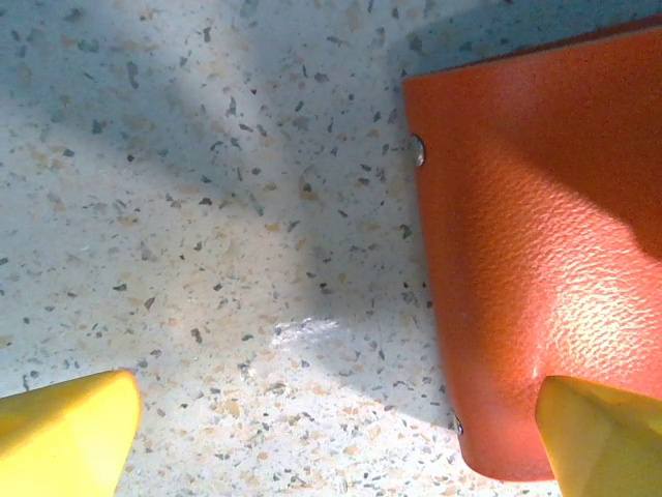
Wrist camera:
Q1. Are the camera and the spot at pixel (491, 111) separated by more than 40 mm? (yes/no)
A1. yes

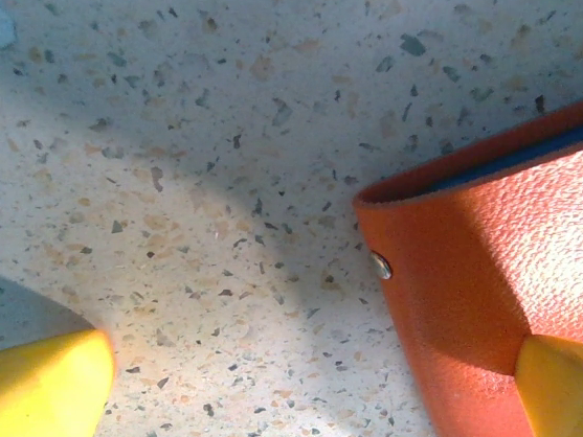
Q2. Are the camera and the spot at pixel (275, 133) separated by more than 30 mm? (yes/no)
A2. yes

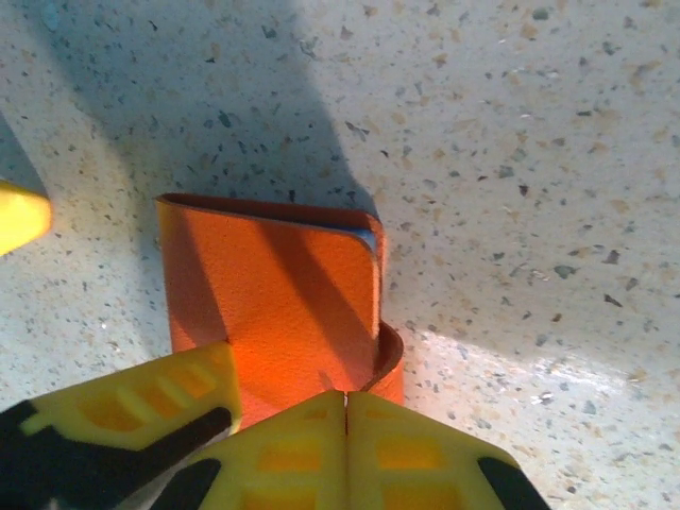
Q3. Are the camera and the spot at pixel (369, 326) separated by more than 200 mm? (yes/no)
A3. no

